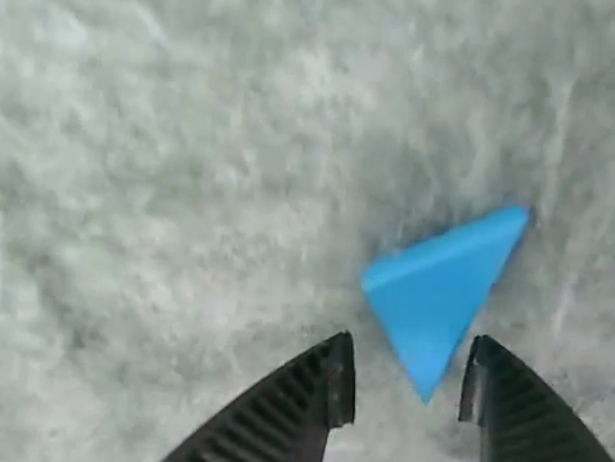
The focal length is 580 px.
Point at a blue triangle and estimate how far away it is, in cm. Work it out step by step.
Position in the image: (441, 291)
Edges: (389, 255), (478, 306)
Apparent size = sqrt((478 - 389)^2 + (306 - 255)^2) = 103 px
True size: about 2.1 cm
Depth = focal length * true size / apparent size = 580 * 2.1 / 103 = 11.8 cm
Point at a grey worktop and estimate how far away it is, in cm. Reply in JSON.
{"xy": [170, 108], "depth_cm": 11.2}
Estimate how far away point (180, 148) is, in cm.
11.5
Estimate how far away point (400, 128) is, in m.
0.112
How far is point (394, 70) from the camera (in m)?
0.108
